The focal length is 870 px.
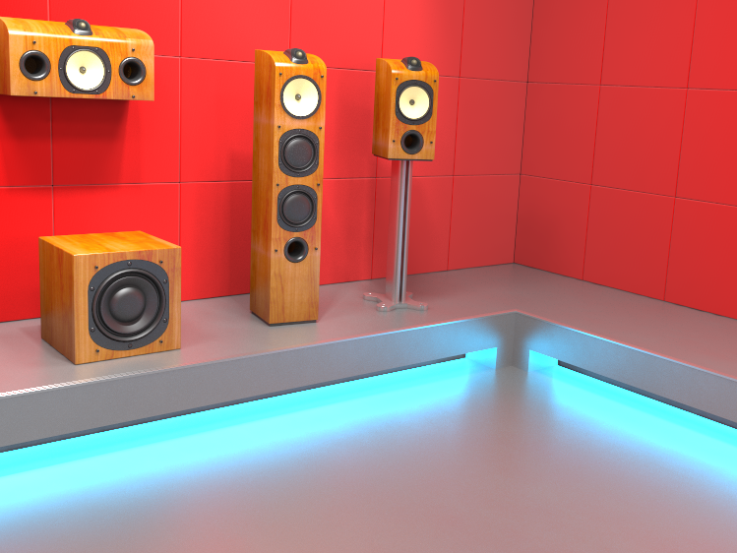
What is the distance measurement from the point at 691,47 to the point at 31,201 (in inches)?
112

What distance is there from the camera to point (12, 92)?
294 cm

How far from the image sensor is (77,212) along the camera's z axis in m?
3.38

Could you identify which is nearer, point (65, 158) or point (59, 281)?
point (59, 281)

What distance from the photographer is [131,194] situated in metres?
3.49

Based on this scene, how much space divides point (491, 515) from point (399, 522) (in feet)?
0.89

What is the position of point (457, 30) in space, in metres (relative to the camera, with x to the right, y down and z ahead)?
(0.44, -1.22, 4.30)

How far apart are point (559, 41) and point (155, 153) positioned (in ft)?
7.20

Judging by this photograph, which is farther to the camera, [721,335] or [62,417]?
[721,335]

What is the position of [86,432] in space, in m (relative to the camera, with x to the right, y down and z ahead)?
(-0.93, 0.51, 2.94)

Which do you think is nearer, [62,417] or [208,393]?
[62,417]

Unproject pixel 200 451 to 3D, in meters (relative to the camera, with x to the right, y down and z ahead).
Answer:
(-0.54, 0.56, 2.84)

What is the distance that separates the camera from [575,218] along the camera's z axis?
4492 mm

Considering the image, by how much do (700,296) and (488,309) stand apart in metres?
1.01

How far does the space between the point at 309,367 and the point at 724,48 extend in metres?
2.28

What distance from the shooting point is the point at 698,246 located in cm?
392

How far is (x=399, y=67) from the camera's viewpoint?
11.5 ft

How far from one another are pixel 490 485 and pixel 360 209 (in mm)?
1831

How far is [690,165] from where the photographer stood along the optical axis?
12.8ft

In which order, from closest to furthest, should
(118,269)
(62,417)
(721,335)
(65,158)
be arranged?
(62,417) → (118,269) → (65,158) → (721,335)

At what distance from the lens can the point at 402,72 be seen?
3.50 meters

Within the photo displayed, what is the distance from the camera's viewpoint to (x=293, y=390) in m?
3.41

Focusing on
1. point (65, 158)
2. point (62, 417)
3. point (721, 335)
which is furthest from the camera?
point (721, 335)
